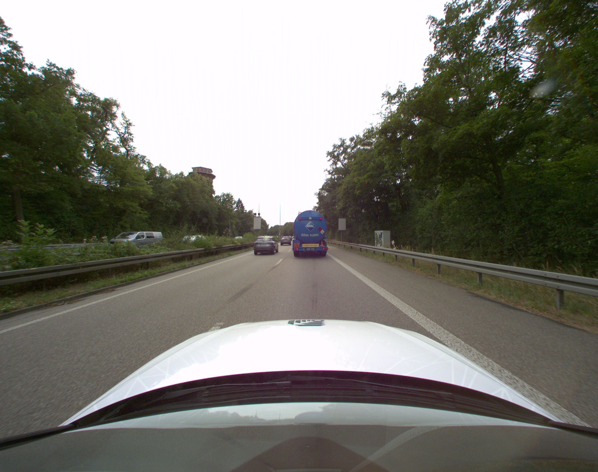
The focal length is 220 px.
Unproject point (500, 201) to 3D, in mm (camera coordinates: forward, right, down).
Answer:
(9435, 8328, -1386)

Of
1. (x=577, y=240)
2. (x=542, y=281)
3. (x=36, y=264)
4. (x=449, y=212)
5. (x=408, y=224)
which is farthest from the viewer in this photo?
(x=408, y=224)

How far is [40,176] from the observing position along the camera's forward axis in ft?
64.0

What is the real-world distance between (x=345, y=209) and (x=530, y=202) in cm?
1818

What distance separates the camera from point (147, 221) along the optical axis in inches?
1395

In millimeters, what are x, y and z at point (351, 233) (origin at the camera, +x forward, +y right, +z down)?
(39173, 8523, -233)

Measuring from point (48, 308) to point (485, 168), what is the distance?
15518 mm

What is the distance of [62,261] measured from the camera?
641 centimetres

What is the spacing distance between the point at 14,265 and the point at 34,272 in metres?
0.89

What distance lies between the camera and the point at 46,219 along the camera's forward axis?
854 inches

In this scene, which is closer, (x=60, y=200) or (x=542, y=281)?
(x=542, y=281)

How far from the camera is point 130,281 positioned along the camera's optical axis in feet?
25.9

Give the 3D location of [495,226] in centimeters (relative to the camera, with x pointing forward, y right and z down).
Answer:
(981, 842, -35)

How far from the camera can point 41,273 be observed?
18.8ft

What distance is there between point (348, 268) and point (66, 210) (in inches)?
1155

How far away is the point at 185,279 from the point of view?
7970 millimetres

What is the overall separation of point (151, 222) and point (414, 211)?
126ft

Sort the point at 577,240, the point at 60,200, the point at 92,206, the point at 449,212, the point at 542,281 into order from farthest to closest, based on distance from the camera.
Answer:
the point at 92,206, the point at 60,200, the point at 449,212, the point at 577,240, the point at 542,281

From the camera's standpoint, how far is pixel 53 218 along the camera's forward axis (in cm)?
2176

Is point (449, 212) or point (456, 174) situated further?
point (449, 212)

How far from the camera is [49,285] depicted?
20.6 feet

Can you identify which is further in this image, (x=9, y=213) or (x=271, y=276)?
(x=9, y=213)

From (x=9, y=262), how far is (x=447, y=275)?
13.0m
